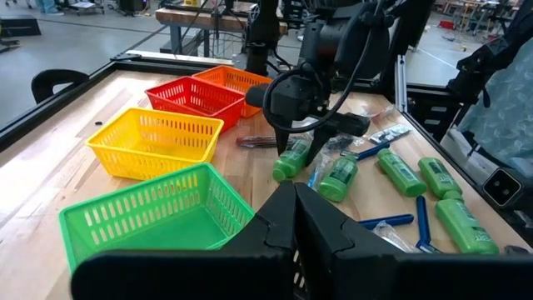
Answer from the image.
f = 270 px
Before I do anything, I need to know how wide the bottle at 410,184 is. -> Maybe 3.4 cm.
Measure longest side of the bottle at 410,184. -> Roughly 9.6 cm at its longest.
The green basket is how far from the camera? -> It's about 32.6 cm away.
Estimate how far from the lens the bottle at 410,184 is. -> Around 39.9 cm.
